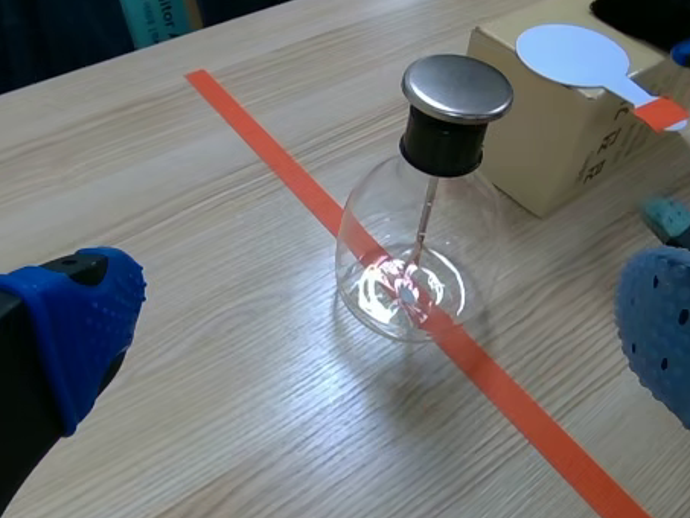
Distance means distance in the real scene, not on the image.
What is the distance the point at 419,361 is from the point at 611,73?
20.7cm

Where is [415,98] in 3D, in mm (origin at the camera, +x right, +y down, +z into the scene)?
(30, -69, 257)

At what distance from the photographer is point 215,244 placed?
397mm

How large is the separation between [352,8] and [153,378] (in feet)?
1.401

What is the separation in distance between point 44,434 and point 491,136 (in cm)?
38.1

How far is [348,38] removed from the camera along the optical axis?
1.836 ft

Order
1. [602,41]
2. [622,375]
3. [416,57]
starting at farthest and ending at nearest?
1. [416,57]
2. [602,41]
3. [622,375]

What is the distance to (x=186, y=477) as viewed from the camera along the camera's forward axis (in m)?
0.301

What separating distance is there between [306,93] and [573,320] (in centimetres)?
28.2

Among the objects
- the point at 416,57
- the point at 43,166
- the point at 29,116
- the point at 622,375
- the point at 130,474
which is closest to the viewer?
the point at 130,474

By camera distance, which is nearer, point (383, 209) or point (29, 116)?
point (383, 209)

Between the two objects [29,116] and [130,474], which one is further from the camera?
[29,116]

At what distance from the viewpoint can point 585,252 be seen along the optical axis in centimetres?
40.3

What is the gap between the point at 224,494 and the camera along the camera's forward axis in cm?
29.6

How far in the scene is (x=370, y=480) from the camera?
0.303 m

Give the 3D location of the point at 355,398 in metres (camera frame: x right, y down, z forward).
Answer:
(0.006, 0.077, 0.331)

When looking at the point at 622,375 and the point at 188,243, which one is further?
the point at 188,243

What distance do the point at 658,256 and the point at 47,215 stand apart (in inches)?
15.94

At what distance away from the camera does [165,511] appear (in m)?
0.290

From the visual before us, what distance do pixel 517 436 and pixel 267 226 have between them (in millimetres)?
205

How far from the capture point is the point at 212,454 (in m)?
0.308

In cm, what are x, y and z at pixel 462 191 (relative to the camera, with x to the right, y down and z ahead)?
(5.7, -3.3, 29.5)

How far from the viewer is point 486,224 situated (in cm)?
31.4
